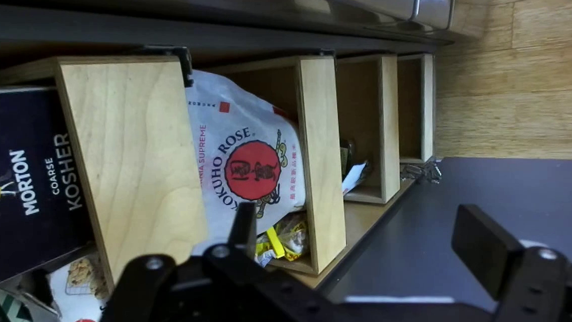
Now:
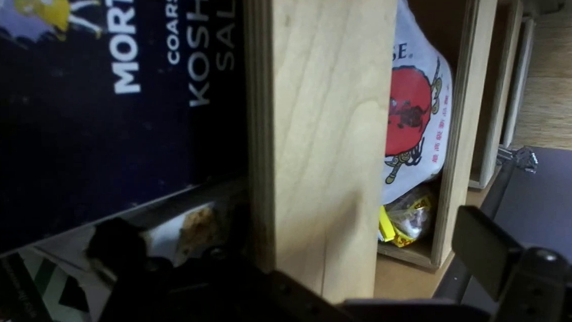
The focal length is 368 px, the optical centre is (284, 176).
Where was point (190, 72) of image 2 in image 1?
[67, 195]
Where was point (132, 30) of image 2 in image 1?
[31, 187]
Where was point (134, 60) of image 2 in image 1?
[34, 199]
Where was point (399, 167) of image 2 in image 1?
[264, 206]
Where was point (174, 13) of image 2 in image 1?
[53, 173]
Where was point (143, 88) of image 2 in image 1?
[40, 209]
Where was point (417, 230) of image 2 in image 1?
[299, 247]
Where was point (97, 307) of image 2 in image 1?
[34, 315]
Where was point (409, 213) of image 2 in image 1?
[291, 235]
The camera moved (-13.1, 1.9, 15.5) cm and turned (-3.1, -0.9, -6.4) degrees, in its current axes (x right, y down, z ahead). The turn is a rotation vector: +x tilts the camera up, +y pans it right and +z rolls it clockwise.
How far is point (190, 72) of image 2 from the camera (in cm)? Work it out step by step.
Match in image 1: (67, 195)
Lens distortion: small
Corrected for the turn = (67, 195) rotated by (3.1, 0.9, 6.4) degrees = (75, 151)
Disparity in x = 75 − 190 = -115 px
Pixels from centre = 75 − 284 = -209 px
Depth = (focal length × move right − pixels from centre × move ahead) / disparity = (368 × (-13.1) − (-209) × 15.5) / (-115) = (-4820.8 − (-3239.5)) / (-115) = -1581.3 / (-115) = 13.8 cm
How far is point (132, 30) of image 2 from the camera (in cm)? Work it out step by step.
Match in image 1: (31, 187)
Lens distortion: small
Corrected for the turn = (31, 187) rotated by (3.1, 0.9, 6.4) degrees = (40, 139)
Disparity in y = 139 − 30 = 109 px
Pixels from centre = 139 − 176 = -37 px
Depth = (focal length × move down − pixels from centre × move ahead) / disparity = (368 × 1.9 − (-37) × 15.5) / 109 = (699.2 − (-573.5)) / 109 = 1272.7 / 109 = 11.7 cm
